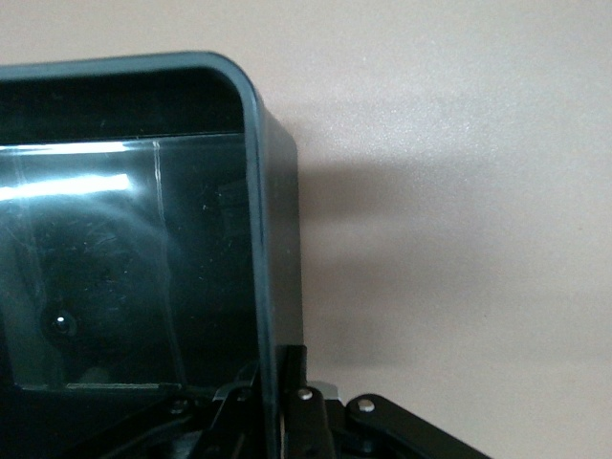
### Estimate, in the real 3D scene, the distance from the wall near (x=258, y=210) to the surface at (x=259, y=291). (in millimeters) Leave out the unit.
23

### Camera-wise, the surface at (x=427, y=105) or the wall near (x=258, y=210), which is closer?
wall near (x=258, y=210)

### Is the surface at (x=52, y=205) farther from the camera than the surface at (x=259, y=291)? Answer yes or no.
yes

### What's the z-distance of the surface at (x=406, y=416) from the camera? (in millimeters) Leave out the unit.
104

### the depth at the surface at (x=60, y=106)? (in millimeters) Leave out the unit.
122

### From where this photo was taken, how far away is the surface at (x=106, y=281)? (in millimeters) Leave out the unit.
224

